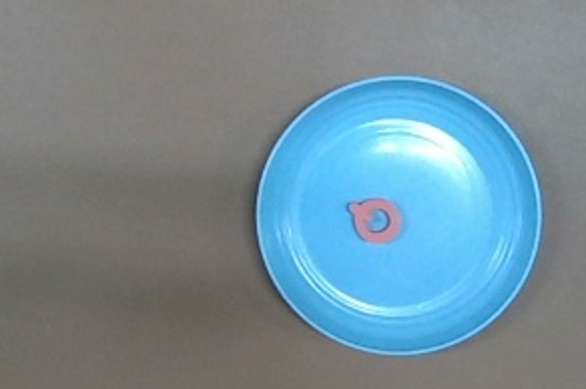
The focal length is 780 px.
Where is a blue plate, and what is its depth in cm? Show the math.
Pixel: (398, 195)
Edges: (257, 215), (540, 215)
Size in the image = 540 - 257 = 283 px
True size: about 19.7 cm
Distance from the camera = focal length * true size / size in the image = 780 * 19.7 / 283 = 54.3 cm
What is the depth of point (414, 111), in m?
0.552
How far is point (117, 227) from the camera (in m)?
0.592
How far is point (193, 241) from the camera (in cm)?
58.6
